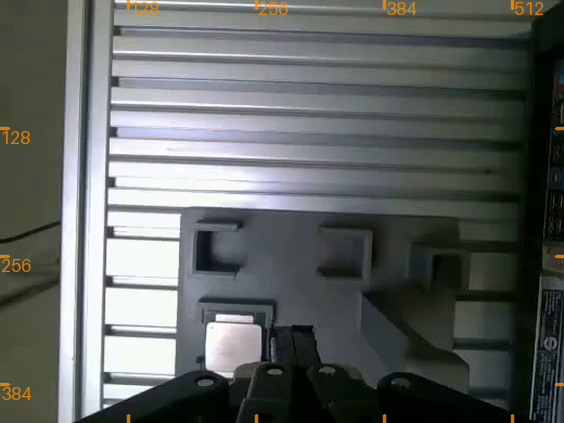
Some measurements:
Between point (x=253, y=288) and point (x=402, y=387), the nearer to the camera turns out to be point (x=402, y=387).
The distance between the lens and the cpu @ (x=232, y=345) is 31.9 cm.
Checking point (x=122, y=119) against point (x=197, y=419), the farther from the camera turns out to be point (x=122, y=119).
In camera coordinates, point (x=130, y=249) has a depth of 33.6 cm.
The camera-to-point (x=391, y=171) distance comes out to 34.1 cm.
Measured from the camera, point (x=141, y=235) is 33.7 cm away.
